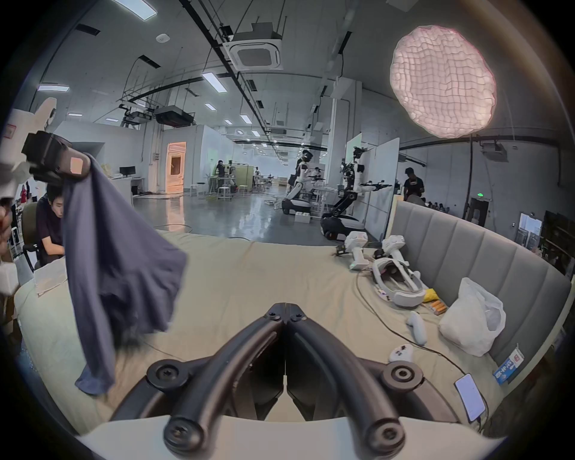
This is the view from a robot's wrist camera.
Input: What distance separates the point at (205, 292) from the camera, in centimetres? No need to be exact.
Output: 51 centimetres from the camera.
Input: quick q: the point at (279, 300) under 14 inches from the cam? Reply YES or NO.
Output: NO
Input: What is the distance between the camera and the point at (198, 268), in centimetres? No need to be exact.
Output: It's roughly 65 centimetres from the lens.
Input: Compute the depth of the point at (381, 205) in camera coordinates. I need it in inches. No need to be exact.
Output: Looks like 103 inches.
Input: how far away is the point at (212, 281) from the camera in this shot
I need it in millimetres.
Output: The depth is 582 millimetres.
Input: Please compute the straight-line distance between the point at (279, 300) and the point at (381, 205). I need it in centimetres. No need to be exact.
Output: Around 273 centimetres.
